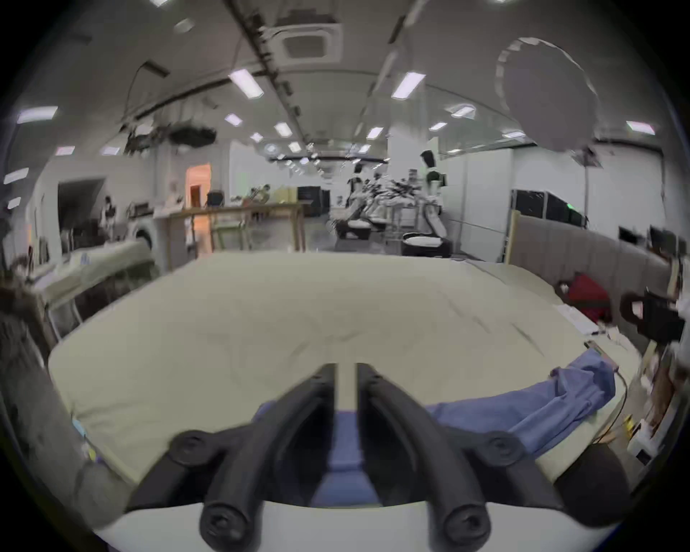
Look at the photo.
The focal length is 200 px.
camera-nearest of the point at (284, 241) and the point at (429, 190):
the point at (429, 190)
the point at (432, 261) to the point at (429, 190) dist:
5.6 feet
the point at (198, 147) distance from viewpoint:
15.9 feet
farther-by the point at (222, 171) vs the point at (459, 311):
15.9 feet
